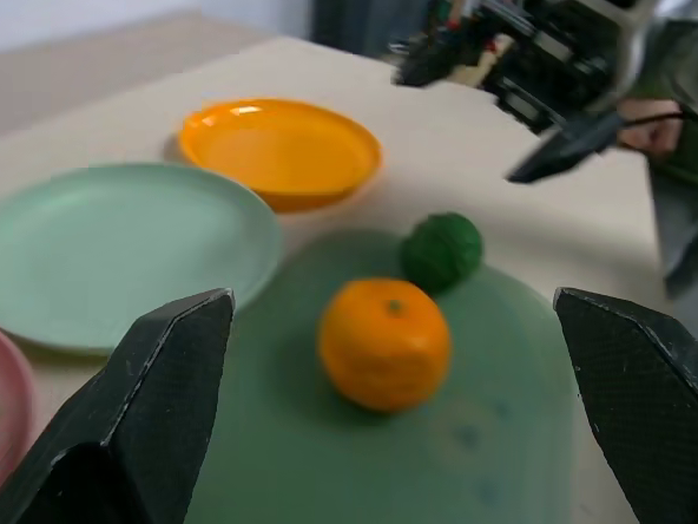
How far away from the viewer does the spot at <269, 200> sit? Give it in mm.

About 389 mm.

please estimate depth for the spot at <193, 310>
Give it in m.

Around 0.081 m.

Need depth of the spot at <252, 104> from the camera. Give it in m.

Around 0.519 m.

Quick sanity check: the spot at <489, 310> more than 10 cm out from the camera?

Yes

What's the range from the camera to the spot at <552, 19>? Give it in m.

Maybe 0.231 m.

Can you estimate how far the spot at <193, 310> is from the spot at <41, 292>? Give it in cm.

~26.8 cm

